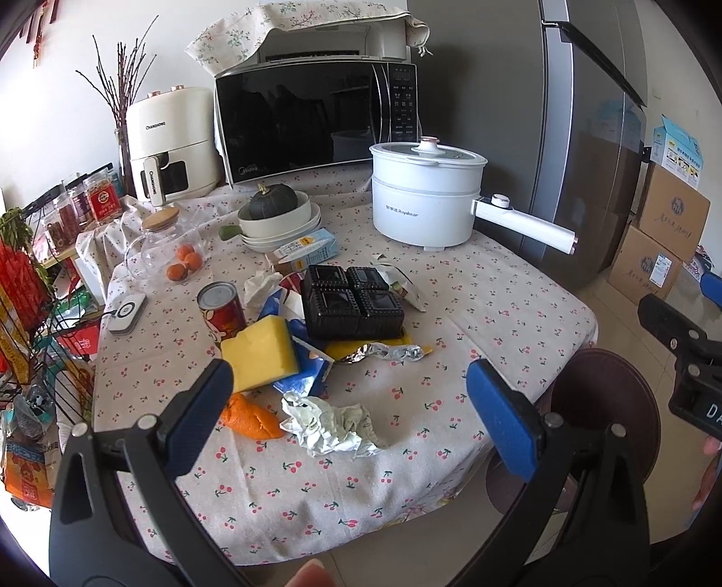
Q: distance between the blue carton at (307, 375) and the squash at (275, 212)?
A) 34.0 centimeters
B) 70.6 centimeters
A
Range to the red can at (221, 309)?
A) 28.5 centimeters
B) 17.5 centimeters
C) 46.3 centimeters
A
Let me know the depth of the black plastic tray at (352, 303).
A) 76.2 centimeters
B) 30.1 centimeters
C) 47.9 centimeters
D) 121.3 centimeters
B
Could you estimate how much farther the white pouch at (401, 282) is from the camera than the blue carton at (307, 375)?
A) 32.9 centimeters
B) 9.0 centimeters
C) 17.2 centimeters
B
Work out how far the surface at (452, 401) is from the white electric pot at (426, 194).
A) 33.0 centimeters
B) 16.5 centimeters
C) 65.7 centimeters
A
Need to know the nearer one: the air fryer at (169, 145) or the yellow sponge at (260, 352).
A) the air fryer
B) the yellow sponge
B
